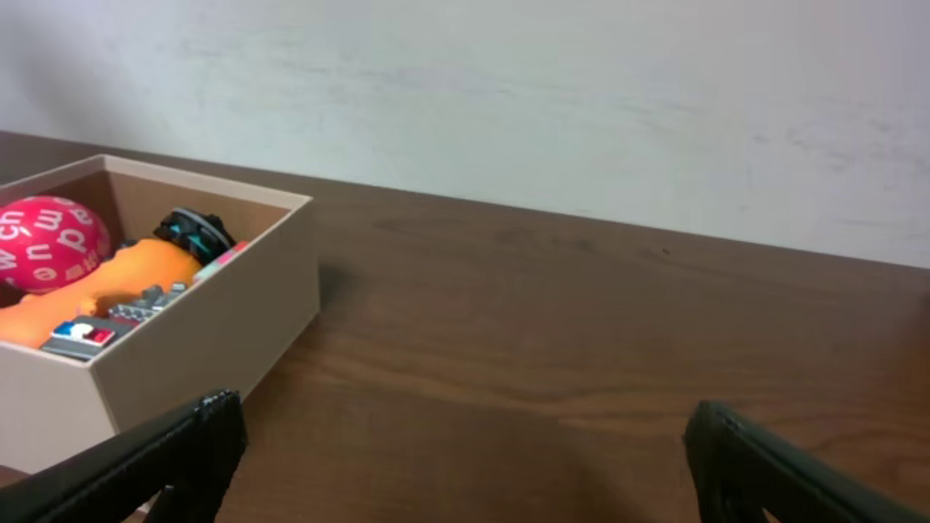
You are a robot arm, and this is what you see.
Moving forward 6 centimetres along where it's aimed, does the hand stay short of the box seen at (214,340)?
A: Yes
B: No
A
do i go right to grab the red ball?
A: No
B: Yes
A
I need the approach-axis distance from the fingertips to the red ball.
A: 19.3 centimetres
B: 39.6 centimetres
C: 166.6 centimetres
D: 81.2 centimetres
A
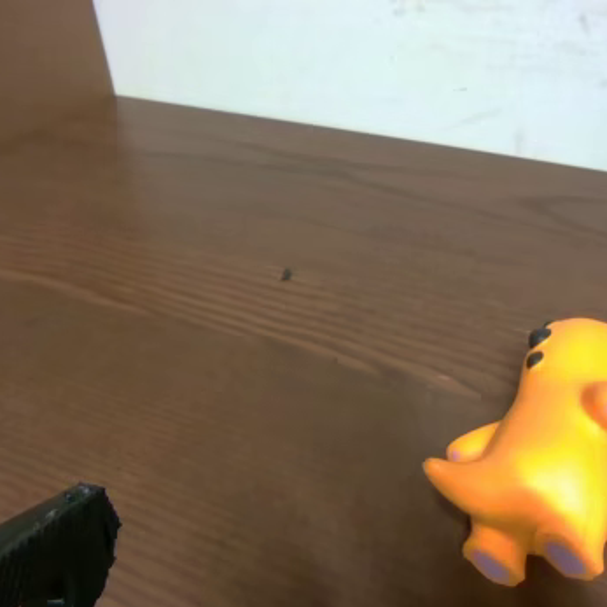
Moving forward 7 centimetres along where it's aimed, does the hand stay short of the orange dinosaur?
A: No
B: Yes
B
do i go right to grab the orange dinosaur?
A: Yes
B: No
A
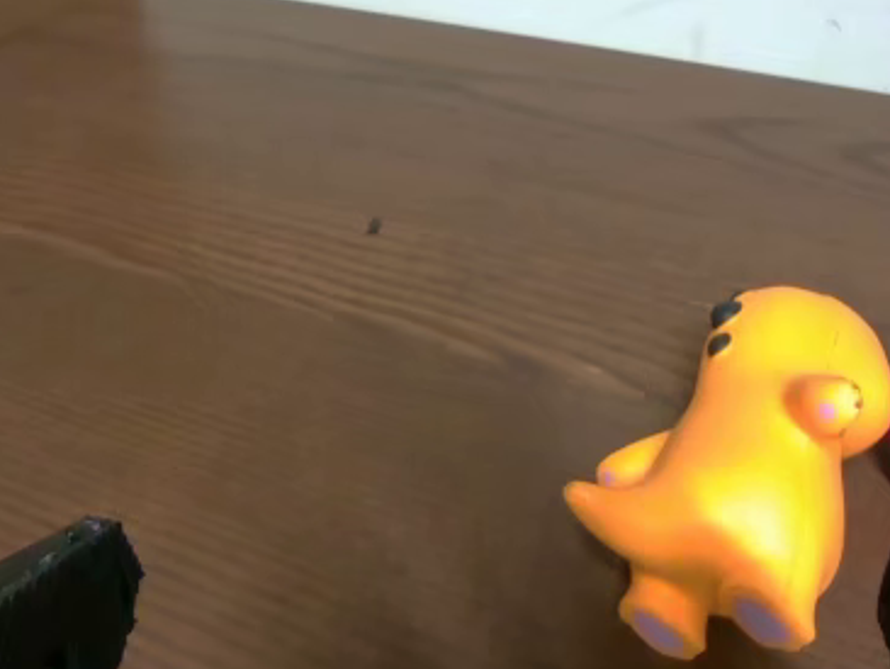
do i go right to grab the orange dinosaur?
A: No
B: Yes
B
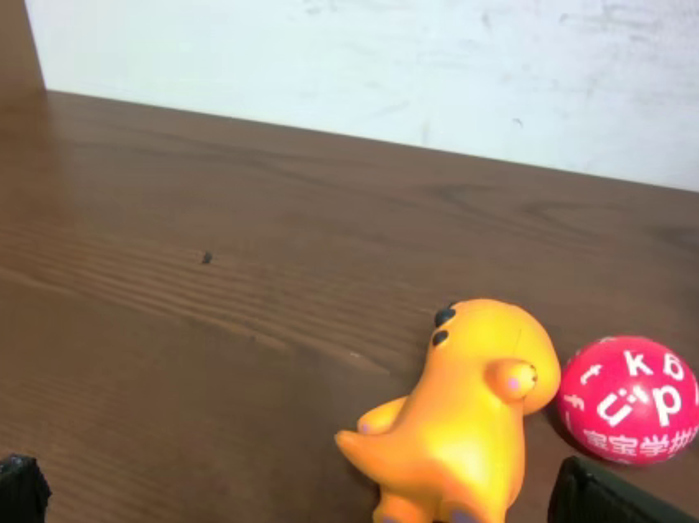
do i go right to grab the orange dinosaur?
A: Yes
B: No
A
